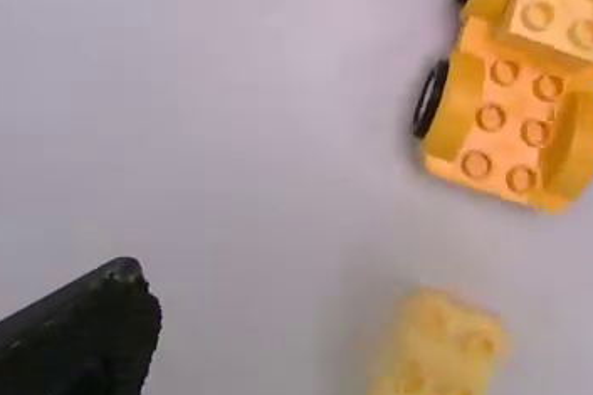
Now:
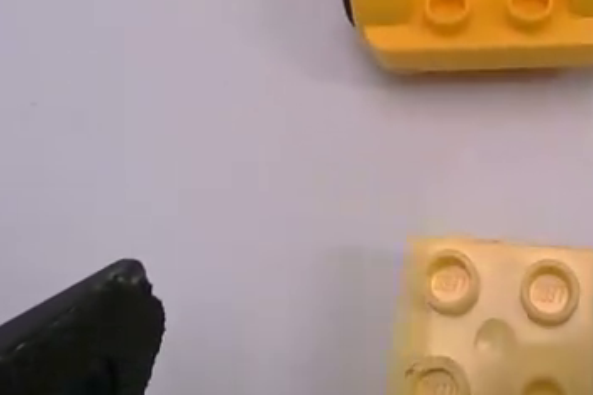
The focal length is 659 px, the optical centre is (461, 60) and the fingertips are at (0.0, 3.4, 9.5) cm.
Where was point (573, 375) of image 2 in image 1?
[476, 388]
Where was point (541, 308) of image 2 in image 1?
[472, 353]
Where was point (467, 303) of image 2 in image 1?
[438, 340]
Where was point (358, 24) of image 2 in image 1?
[423, 147]
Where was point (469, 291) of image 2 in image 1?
[441, 335]
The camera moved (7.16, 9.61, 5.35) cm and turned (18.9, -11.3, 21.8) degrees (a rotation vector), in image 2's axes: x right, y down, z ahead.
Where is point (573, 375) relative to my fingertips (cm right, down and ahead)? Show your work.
In image 1: (476, 388)
Lens distortion: small
Without the rotation = (476, 388) rotated by (-18.9, 11.3, -21.8) degrees = (842, 679)
Shift in y = 679 − 375 = 304 px
Pixels from centre = 679 − 60 = 619 px
Depth = (focal length × move down − pixels from centre × move ahead) / shift = (659 × 9.61 − 619 × 5.35) / 304 = (6332.99 − 3311.65) / 304 = 3021.34 / 304 = 9.9 cm
Right of the camera = (x − centre x) × depth / focal length = (573 − 461) × 9.9 / 659 = 1.7 cm
Down from the camera = (y − centre y) × depth / focal length = (375 − 60) × 9.9 / 659 = 4.7 cm
From the fingertips = (right, down, depth) − fingertips = (1.7, 4.7, 9.9) − (0.0, 3.4, 9.5) = (1.7, 1.3, 0.4) cm
If I closed now, would that point be between the fingertips? maybe
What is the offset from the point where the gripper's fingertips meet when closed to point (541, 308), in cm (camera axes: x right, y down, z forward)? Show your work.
In image 1: (472, 353)
Lens distortion: small
Without the rotation = (472, 353) rotated by (-18.9, 11.3, -21.8) degrees = (813, 625)
Shift in y = 625 − 308 = 317 px
Pixels from centre = 625 − 60 = 565 px
Depth = (focal length × move down − pixels from centre × move ahead) / shift = (659 × 9.61 − 565 × 5.35) / 317 = (6332.99 − 3022.75) / 317 = 3310.24 / 317 = 10.4 cm
Right of the camera = (x − centre x) × depth / focal length = (541 − 461) × 10.4 / 659 = 1.3 cm
Down from the camera = (y − centre y) × depth / focal length = (308 − 60) × 10.4 / 659 = 3.9 cm
From the fingertips = (right, down, depth) − fingertips = (1.3, 3.9, 10.4) − (0.0, 3.4, 9.5) = (1.3, 0.5, 0.9) cm
If I closed now, would that point be between the fingertips? maybe
